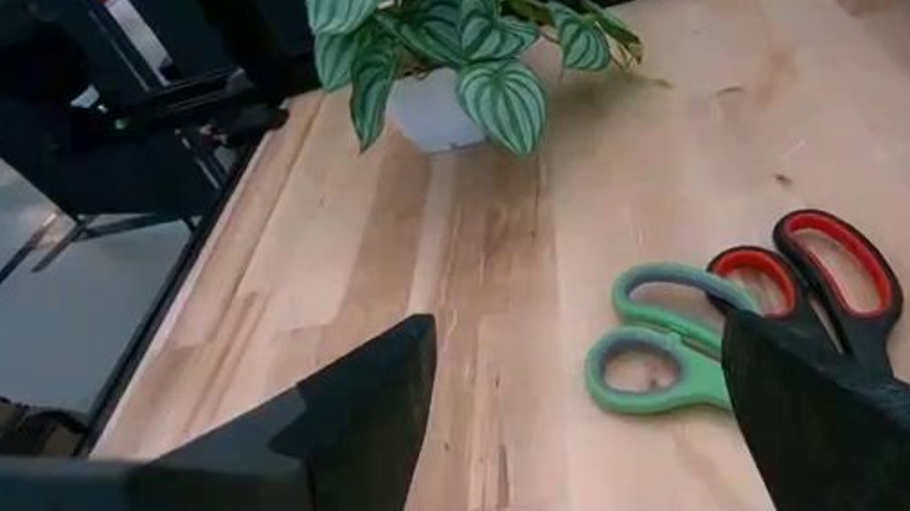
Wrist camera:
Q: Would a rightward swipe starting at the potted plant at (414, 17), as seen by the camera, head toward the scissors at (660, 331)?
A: yes
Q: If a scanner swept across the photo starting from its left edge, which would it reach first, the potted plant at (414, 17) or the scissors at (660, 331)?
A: the potted plant
